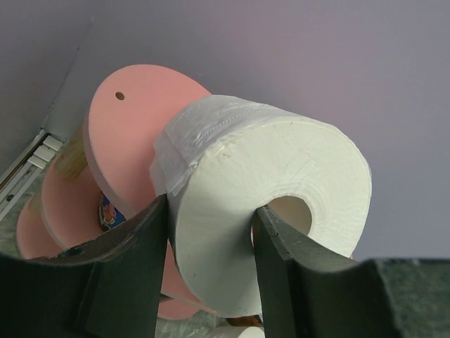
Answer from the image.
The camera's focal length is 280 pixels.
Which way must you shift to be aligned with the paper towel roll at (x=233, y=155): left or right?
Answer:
Right.
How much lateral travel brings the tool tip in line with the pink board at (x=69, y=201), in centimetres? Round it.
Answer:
18 cm left.
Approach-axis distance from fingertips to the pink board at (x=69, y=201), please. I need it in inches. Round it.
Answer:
4 in.
